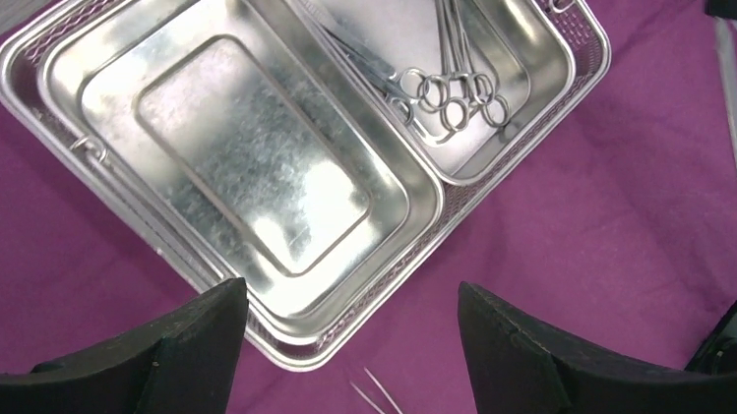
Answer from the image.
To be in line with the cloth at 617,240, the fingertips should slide 26 cm right.
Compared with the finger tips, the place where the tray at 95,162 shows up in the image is higher.
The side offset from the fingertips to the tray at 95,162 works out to 14 cm left.
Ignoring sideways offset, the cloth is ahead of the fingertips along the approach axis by 18 cm.
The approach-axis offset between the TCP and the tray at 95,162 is 10 cm.
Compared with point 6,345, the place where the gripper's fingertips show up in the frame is higher.
